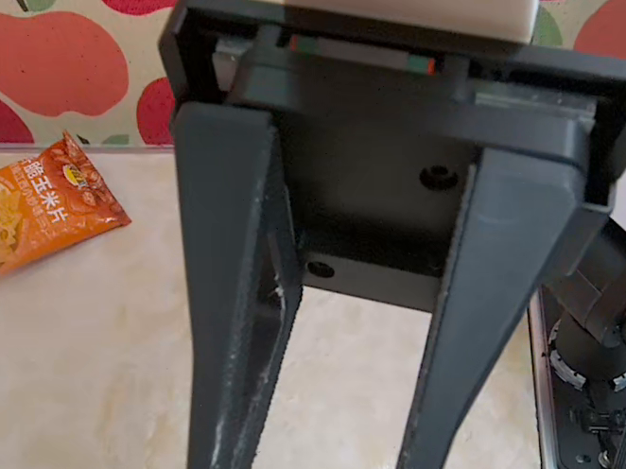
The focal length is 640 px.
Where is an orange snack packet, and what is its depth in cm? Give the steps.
Pixel: (42, 204)
Edges: (23, 160), (58, 249)
Apparent size = √((58 − 23)² + (249 − 160)²) = 96 px
Actual size ≈ 10.1 cm
Depth = focal length × actual size / apparent size = 640 × 10.1 / 96 = 67.3 cm
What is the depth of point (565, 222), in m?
0.11
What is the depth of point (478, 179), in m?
0.12
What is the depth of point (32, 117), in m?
0.81
